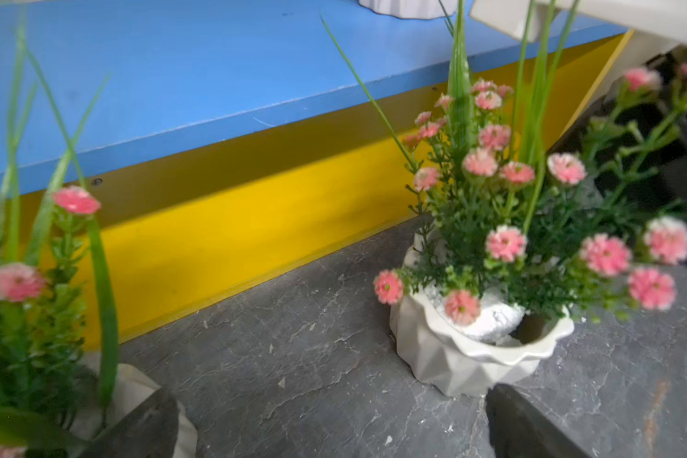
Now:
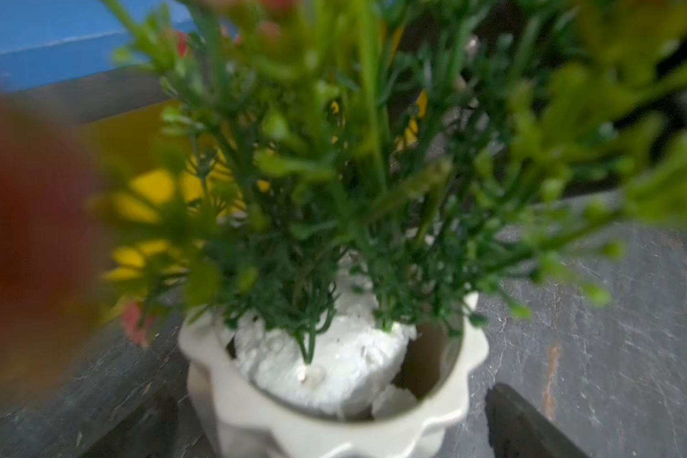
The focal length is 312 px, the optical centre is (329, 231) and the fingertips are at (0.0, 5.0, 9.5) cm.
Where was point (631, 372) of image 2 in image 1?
out of view
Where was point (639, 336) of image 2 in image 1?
out of view
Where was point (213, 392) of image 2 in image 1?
[425, 315]
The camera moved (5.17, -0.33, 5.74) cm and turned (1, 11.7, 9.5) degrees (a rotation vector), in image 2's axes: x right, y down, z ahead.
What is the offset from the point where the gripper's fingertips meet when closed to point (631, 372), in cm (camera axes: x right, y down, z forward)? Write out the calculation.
Same point in image 1: out of view, so can't triangulate
Estimated depth: about 19.9 cm
Right of the camera: about 19.3 cm
Down from the camera: about 8.5 cm
From the fingertips = (right, down, depth) - fingertips = (19.3, 8.5, 19.9) - (0.0, 5.0, 9.5) = (19.3, 3.5, 10.4) cm
Would closing now pinch that exact spot? no
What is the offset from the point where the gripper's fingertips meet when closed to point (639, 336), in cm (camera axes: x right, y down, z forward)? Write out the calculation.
Same point in image 1: out of view, so can't triangulate
Estimated depth: about 21.6 cm
Right of the camera: about 21.5 cm
Down from the camera: about 6.9 cm
From the fingertips = (right, down, depth) - fingertips = (21.5, 6.9, 21.6) - (0.0, 5.0, 9.5) = (21.5, 1.9, 12.1) cm
Would closing now pinch that exact spot? no
